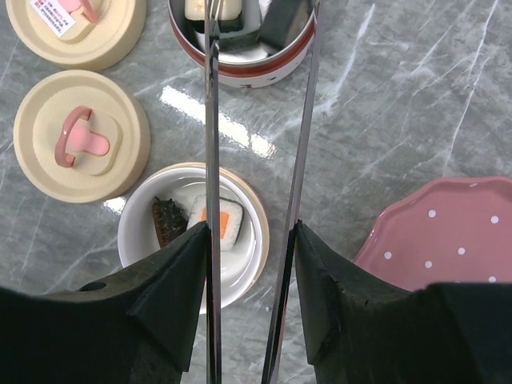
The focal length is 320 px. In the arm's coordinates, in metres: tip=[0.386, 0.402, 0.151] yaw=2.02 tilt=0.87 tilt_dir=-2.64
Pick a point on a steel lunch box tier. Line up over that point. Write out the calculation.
Steel lunch box tier: at (241, 67)
Going straight down, the gripper lands at: (263, 214)
Error right in the picture ≈ -0.016 m
Error up in the picture ≈ 0.108 m
Picture right, in the arm's axes = (cos(yaw), sin(yaw)) = (cos(2.02), sin(2.02)) = (-0.434, 0.901)
Picture up, in the arm's axes = (-sin(yaw), cos(yaw)) = (-0.901, -0.434)
Move = error right × picture right + error up × picture up = -0.016 × (-0.434, 0.901) + 0.108 × (-0.901, -0.434) = (-0.090, -0.061) m
New position = tip + move = (0.386, 0.402) + (-0.090, -0.061) = (0.296, 0.341) m
Length of the move = √((-0.090)² + (-0.061)²) = 0.109 m
Lined up before the move (within 0.02 m)? 0.109 ≥ 0.02, so no
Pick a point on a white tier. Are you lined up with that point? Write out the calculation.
White tier: at (132, 220)
Going straight down, the gripper lands at: (263, 214)
Error right in the picture ≈ -0.100 m
Error up in the picture ≈ -0.005 m
Picture right, in the arm's axes = (cos(yaw), sin(yaw)) = (cos(2.02), sin(2.02)) = (-0.434, 0.901)
Picture up, in the arm's axes = (-sin(yaw), cos(yaw)) = (-0.901, -0.434)
Move = error right × picture right + error up × picture up = -0.100 × (-0.434, 0.901) + (-0.005) × (-0.901, -0.434) = (0.048, -0.088) m
New position = tip + move = (0.386, 0.402) + (0.048, -0.088) = (0.434, 0.314) m
Length of the move = √(0.048² + (-0.088)²) = 0.100 m
Lined up (within 0.02 m)? 0.100 ≥ 0.02, so no
